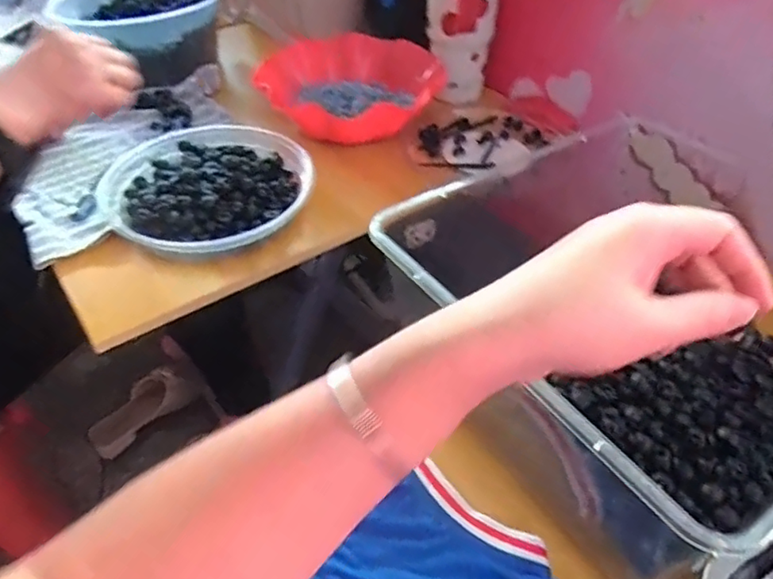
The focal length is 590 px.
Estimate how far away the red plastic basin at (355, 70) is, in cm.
77.2
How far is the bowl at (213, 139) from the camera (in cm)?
59.9
